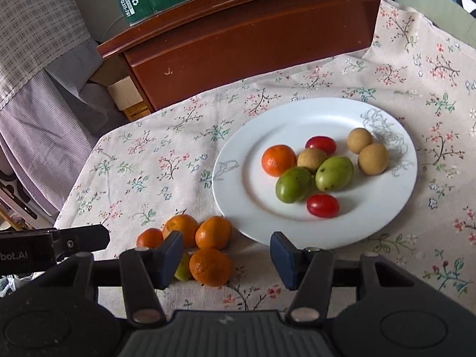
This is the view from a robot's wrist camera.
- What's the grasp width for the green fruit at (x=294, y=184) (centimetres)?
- 4 cm
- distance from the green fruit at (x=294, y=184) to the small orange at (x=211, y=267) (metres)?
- 0.09 m
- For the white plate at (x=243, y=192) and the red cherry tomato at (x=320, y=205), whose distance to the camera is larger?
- the white plate
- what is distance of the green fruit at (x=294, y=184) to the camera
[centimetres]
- 22 cm
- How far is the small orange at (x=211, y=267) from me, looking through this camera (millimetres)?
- 192 mm
